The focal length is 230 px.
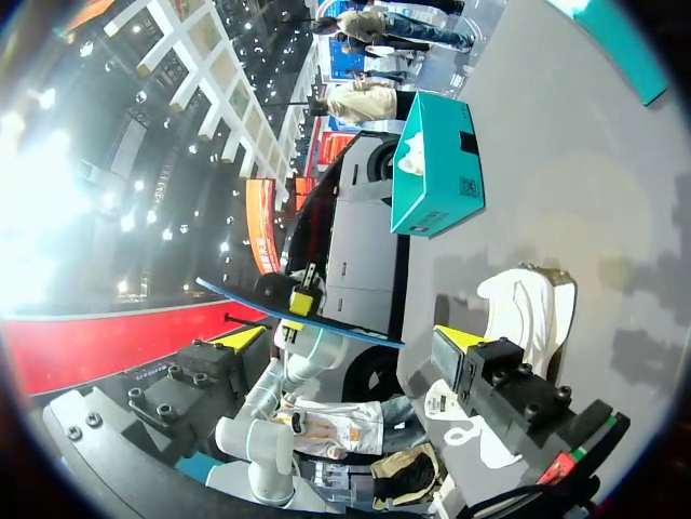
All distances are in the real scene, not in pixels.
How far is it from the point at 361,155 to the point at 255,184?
4.62 m

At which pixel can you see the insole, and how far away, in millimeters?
[529,314], 176 millimeters

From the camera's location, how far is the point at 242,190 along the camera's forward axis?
21.401ft

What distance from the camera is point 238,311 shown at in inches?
251.12

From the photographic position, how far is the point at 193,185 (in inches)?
189.08

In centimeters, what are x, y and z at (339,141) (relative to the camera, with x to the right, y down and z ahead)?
(-33.3, -332.4, 654.0)

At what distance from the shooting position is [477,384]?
6.5 cm

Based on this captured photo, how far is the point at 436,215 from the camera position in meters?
0.52

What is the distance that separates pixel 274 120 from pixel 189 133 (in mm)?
3290

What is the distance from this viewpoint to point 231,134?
568.5 centimetres

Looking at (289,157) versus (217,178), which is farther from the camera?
(289,157)

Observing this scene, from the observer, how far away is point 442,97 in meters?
0.46

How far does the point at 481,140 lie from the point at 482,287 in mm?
374

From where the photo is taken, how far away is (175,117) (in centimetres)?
356.8

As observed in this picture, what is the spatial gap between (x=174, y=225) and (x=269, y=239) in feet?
9.10

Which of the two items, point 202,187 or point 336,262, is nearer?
point 336,262

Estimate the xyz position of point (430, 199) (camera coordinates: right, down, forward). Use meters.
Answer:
(0.158, -0.098, 0.429)

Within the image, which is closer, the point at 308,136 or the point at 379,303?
the point at 379,303
